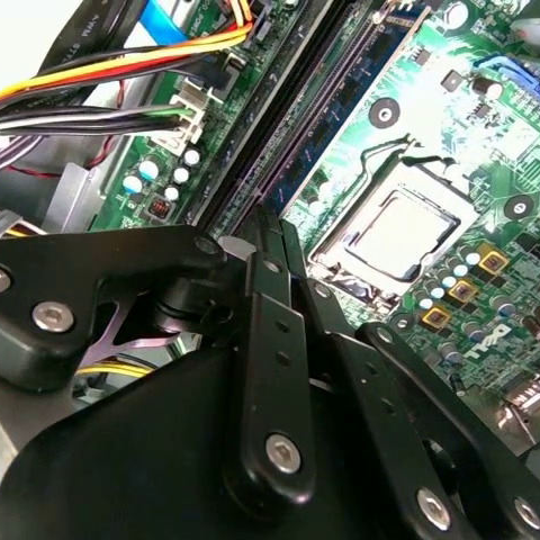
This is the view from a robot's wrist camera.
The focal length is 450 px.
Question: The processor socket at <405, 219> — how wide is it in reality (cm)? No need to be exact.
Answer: ~6 cm

